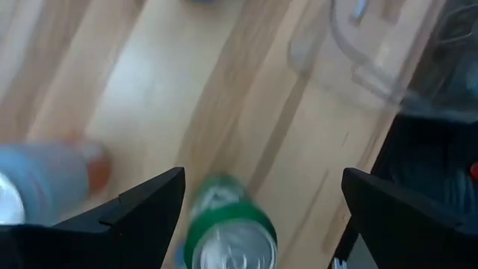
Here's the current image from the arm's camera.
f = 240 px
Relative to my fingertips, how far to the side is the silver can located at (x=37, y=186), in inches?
4.9 inches left, more or less.
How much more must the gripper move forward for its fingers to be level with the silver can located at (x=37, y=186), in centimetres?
Roughly 2.0 centimetres.
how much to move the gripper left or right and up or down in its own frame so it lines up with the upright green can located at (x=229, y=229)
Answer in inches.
The in-plane displacement from the gripper axis to the upright green can located at (x=229, y=229) amounts to 0.7 inches left and 2.0 inches down.
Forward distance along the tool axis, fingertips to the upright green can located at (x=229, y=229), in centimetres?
The upright green can located at (x=229, y=229) is 2.7 centimetres ahead.
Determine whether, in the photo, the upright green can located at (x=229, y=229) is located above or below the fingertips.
The upright green can located at (x=229, y=229) appears below the fingertips in the photo.
